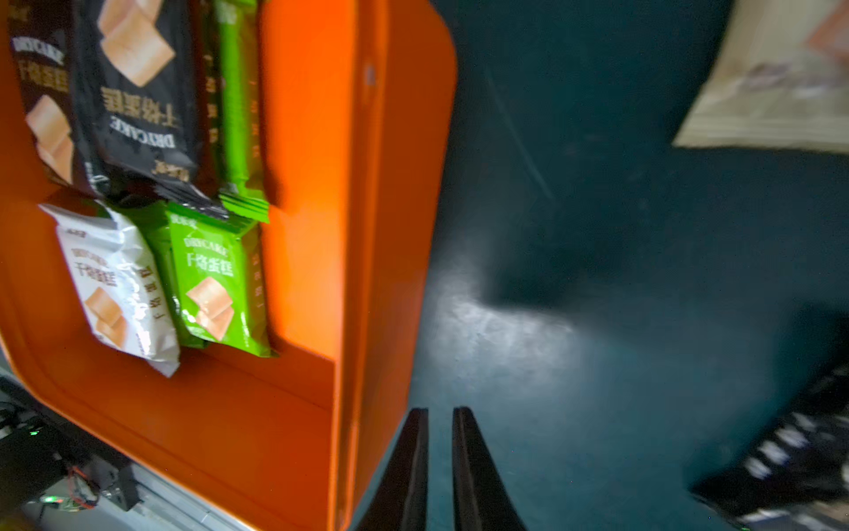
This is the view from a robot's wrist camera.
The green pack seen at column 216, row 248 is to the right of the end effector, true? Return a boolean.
False
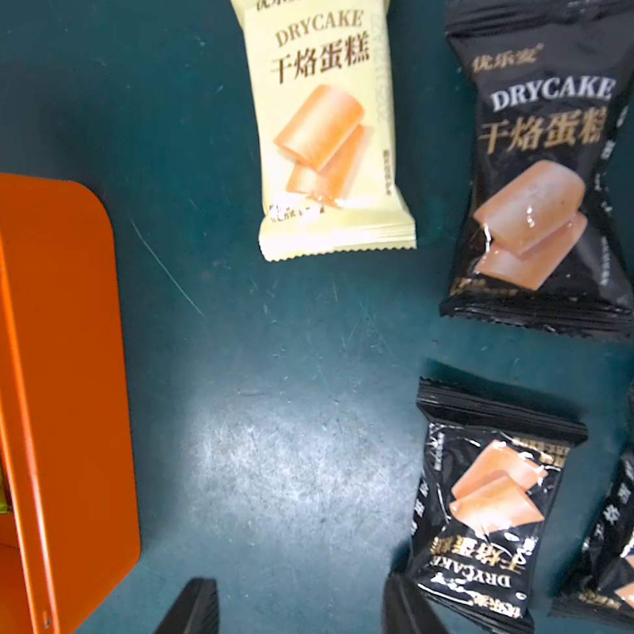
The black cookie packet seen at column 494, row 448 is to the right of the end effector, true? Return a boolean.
True
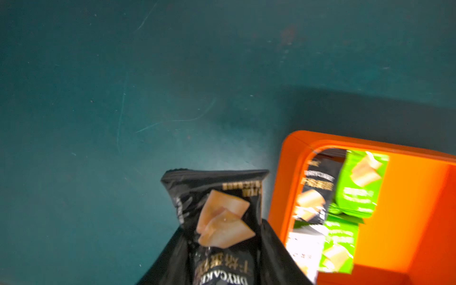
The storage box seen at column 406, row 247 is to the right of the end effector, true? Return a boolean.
True
